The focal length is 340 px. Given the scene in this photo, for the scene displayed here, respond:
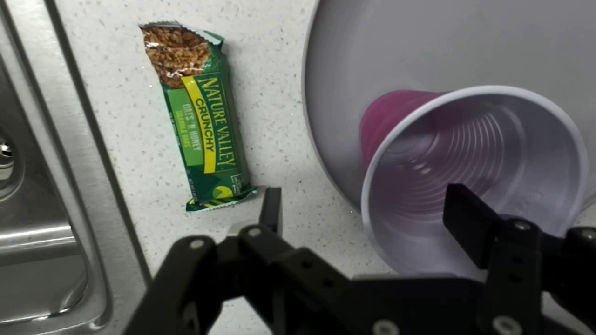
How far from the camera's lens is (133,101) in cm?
24.4

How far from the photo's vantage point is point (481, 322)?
0.238 feet

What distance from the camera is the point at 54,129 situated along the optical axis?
0.249 meters

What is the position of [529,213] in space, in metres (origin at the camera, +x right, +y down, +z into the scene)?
(0.108, 0.022, 0.160)

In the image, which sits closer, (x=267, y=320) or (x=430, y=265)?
(x=267, y=320)

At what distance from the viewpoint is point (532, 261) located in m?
0.094

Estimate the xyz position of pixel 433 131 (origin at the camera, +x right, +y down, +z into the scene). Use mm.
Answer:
(92, -25, 236)

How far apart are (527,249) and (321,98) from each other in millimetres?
166

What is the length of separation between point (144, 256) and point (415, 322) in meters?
0.262

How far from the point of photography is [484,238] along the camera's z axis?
12.9 cm

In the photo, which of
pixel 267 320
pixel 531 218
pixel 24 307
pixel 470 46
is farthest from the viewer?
pixel 24 307

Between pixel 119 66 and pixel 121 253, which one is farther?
pixel 121 253

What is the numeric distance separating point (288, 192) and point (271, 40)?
0.114m

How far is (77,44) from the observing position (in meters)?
0.231

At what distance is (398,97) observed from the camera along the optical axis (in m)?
0.217

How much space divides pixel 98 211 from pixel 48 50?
4.77 inches

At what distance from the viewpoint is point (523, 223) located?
0.120m

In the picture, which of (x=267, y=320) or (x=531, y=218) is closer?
(x=267, y=320)

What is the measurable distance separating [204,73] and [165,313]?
16.8 cm

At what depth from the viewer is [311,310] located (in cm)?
8.3

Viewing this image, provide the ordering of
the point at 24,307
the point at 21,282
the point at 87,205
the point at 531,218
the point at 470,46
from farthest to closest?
the point at 21,282
the point at 24,307
the point at 87,205
the point at 470,46
the point at 531,218

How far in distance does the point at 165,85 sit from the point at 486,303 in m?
0.210

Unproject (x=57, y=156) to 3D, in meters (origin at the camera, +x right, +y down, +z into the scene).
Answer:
(-0.183, -0.009, 0.257)
